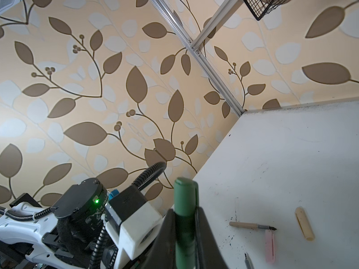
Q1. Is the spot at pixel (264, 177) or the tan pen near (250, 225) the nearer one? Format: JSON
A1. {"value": "tan pen near (250, 225)"}

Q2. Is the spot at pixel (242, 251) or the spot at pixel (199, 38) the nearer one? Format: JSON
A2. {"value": "spot at pixel (242, 251)"}

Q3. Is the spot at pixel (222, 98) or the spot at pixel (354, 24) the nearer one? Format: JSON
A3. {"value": "spot at pixel (354, 24)"}

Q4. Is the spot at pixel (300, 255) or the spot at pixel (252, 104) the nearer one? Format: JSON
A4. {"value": "spot at pixel (300, 255)"}

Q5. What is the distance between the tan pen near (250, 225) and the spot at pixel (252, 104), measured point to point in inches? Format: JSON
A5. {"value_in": 22.2}

